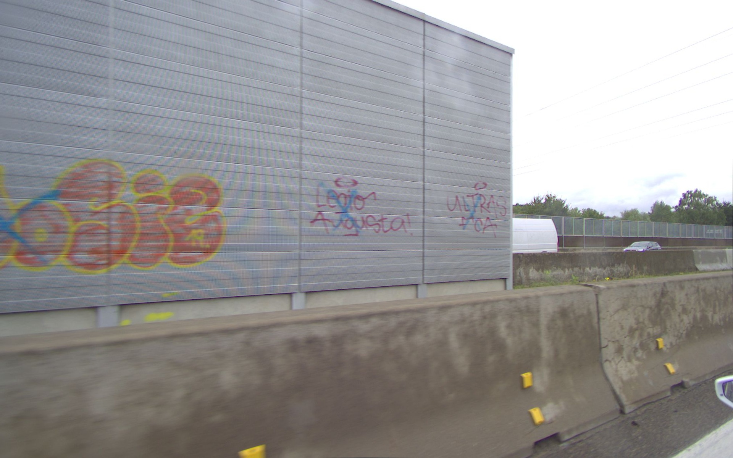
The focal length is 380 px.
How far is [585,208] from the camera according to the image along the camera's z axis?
7639 cm

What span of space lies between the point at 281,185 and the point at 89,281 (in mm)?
2161

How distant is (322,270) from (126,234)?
2.22 meters

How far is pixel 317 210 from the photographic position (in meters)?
4.95

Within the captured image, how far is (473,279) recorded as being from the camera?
643cm

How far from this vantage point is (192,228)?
13.5ft

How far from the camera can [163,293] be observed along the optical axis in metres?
4.00

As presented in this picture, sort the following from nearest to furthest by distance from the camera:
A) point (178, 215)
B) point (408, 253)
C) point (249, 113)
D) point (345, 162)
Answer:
1. point (178, 215)
2. point (249, 113)
3. point (345, 162)
4. point (408, 253)

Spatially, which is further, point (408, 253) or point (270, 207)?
point (408, 253)

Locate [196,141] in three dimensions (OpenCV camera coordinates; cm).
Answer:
(-192, -97, 418)

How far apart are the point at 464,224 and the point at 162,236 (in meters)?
4.40

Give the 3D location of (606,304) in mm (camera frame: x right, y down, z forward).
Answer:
(2154, 633, 3417)

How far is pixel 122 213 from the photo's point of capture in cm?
382

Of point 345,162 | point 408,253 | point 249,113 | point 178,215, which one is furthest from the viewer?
point 408,253

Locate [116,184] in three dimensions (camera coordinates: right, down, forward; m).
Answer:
(-2.57, -0.46, 3.81)

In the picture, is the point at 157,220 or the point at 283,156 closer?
the point at 157,220

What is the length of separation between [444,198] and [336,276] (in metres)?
2.21

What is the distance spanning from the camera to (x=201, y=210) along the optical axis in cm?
423

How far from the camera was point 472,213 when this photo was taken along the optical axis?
6338 mm

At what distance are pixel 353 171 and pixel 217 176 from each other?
1.78 meters

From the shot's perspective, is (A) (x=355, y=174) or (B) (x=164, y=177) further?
(A) (x=355, y=174)

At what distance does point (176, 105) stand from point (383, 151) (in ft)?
8.71

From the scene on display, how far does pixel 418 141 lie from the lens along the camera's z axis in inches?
226
